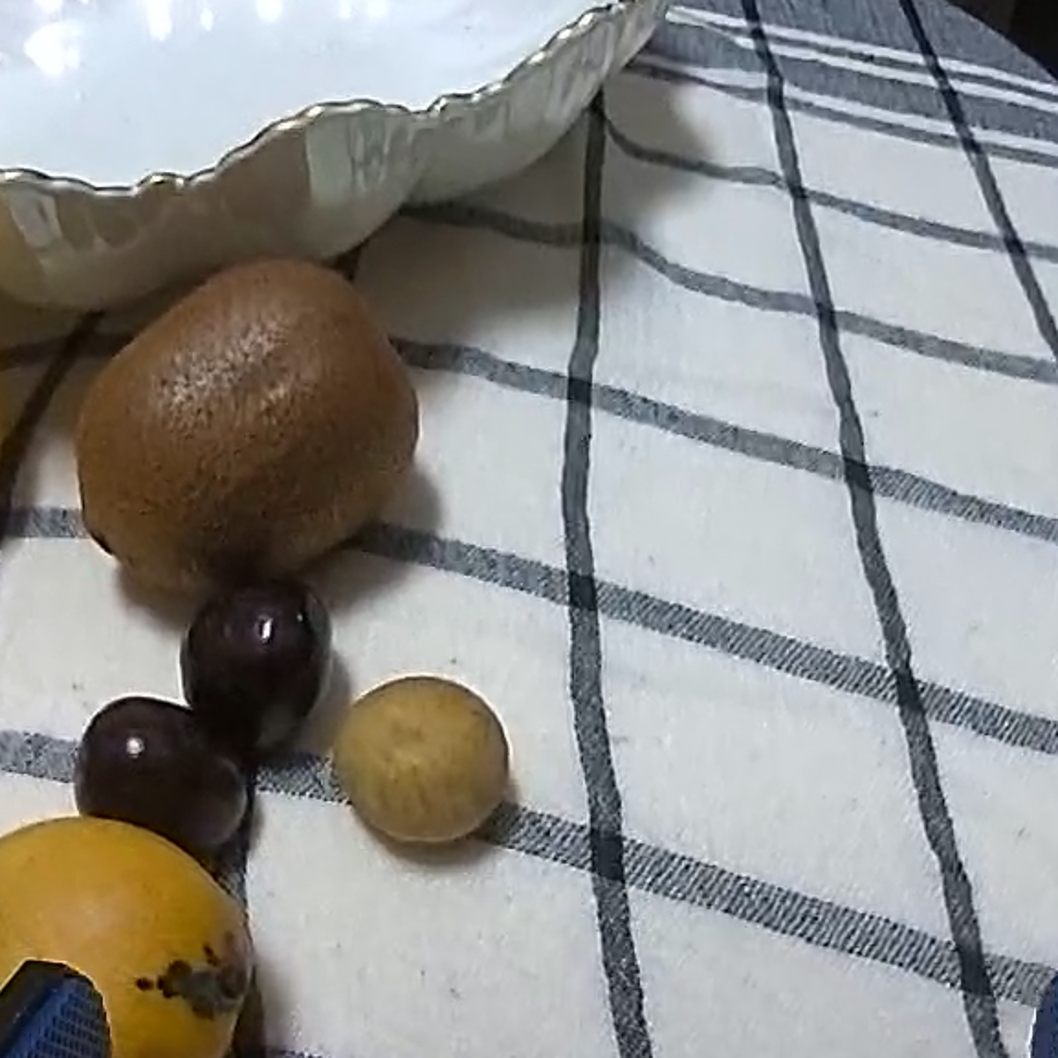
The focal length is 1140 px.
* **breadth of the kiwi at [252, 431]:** 6.1cm
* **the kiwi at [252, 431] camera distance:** 17.6cm
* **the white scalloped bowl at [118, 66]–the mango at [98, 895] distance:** 29.4cm
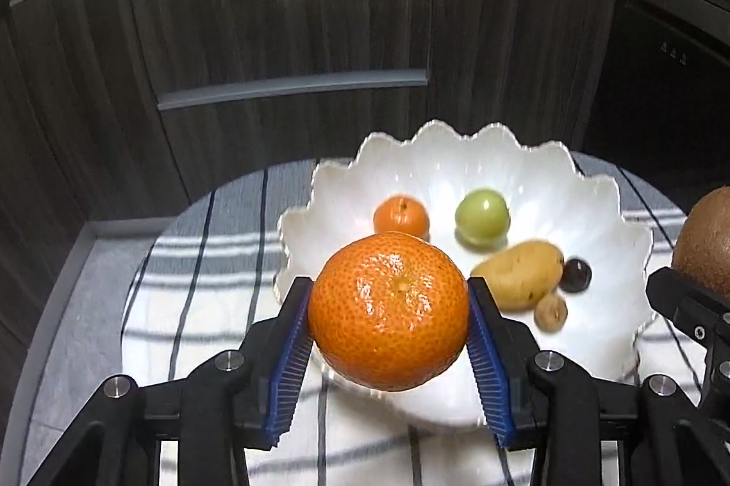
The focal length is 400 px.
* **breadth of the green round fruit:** 4.5cm
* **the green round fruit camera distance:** 31.7cm
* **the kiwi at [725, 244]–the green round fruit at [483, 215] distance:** 21.7cm
